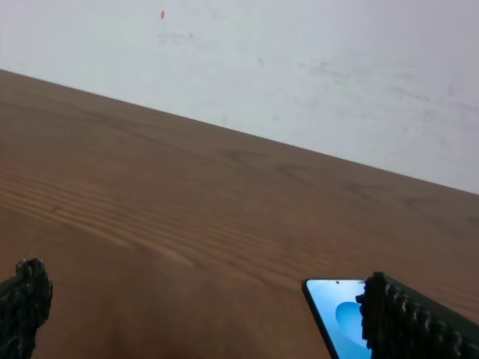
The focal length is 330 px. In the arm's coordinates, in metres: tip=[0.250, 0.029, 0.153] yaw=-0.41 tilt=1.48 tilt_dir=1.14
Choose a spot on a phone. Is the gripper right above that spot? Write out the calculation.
Phone: pixel (331, 294)
Where the gripper would land: below the picture
Gap right in the picture ~ 0.155 m
Gap up in the picture ~ 0.146 m
Picture right, in the arm's axes = (cos(yaw), sin(yaw)) = (cos(-0.41), sin(-0.41)) = (0.917, -0.399)
Picture up, in the arm's axes = (-sin(yaw), cos(yaw)) = (0.399, 0.917)
Move = gap right * picture right + gap up * picture up = 0.155 * (0.917, -0.399) + 0.146 * (0.399, 0.917) = (0.200, 0.072) m
Target = tip + move = (0.250, 0.029) + (0.200, 0.072) = (0.450, 0.101) m
Length of the move = sqrt(0.200**2 + 0.072**2) = 0.213 m
Lined up (within 0.02 m)? 0.213 >= 0.02, so no
